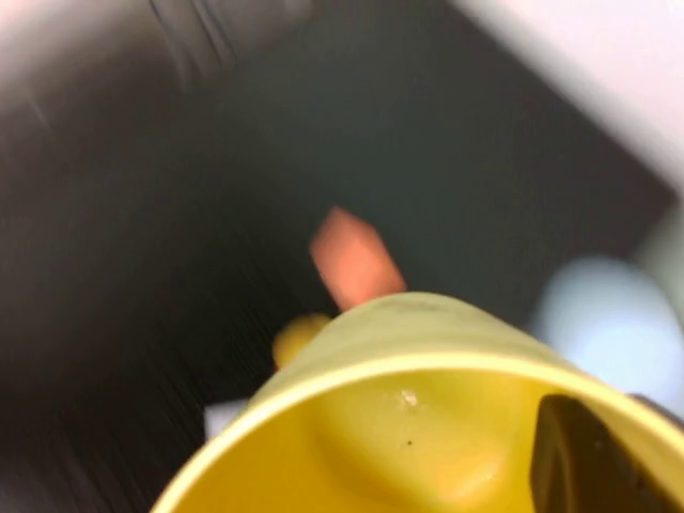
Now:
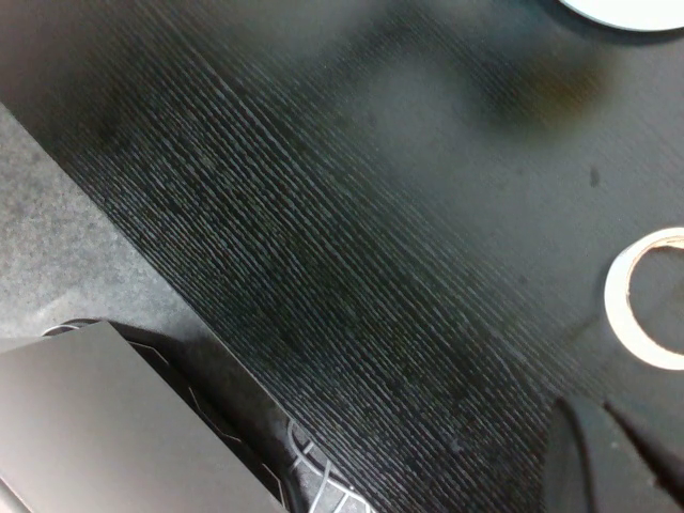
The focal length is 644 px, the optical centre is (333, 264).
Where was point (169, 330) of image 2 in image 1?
out of view
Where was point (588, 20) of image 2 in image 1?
out of view
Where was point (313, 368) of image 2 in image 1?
out of view
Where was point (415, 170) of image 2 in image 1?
out of view
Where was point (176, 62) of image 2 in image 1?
out of view
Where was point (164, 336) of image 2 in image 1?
out of view
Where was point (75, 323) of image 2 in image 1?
out of view
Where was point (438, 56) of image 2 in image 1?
out of view
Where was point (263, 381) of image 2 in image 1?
out of view
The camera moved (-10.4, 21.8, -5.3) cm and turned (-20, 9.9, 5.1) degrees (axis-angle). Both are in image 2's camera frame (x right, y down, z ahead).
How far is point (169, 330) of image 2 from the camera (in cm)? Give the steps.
Same point in image 1: out of view, so can't triangulate
Estimated depth ≈ 122.6 cm
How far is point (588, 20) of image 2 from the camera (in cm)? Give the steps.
Same point in image 1: out of view, so can't triangulate
Estimated depth ≈ 50.0 cm
